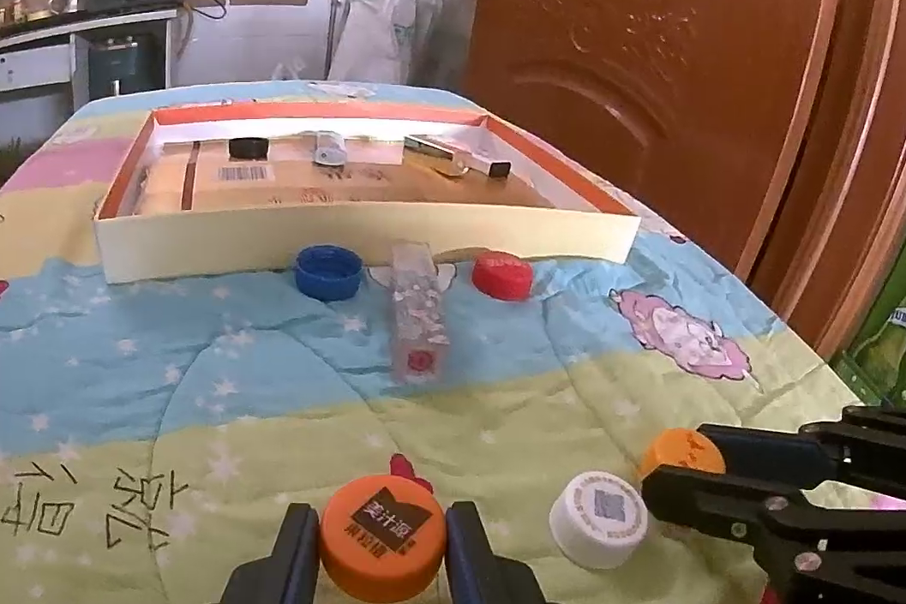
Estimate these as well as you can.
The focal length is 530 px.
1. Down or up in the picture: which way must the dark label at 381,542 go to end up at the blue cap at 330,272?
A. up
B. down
A
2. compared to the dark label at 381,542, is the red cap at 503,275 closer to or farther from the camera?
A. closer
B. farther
B
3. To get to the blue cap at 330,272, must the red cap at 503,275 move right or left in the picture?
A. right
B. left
B
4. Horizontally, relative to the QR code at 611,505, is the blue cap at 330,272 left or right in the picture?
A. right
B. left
B
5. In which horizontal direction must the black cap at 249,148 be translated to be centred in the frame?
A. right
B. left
A
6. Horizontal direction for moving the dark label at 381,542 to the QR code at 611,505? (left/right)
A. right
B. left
A
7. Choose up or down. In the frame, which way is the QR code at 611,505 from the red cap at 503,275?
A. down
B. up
A
